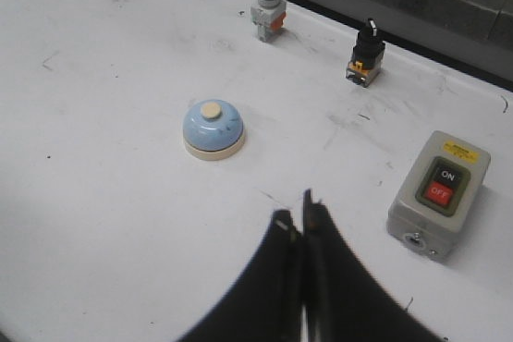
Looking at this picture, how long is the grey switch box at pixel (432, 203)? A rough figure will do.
108mm
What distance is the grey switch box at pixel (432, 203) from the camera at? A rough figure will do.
367mm
